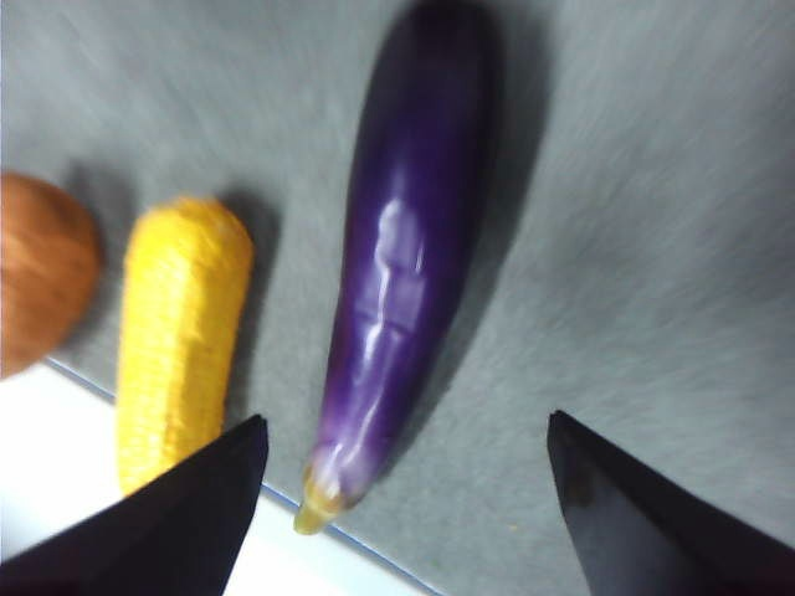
[INFO] distance, fingertips to the eggplant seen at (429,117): 0.101 m
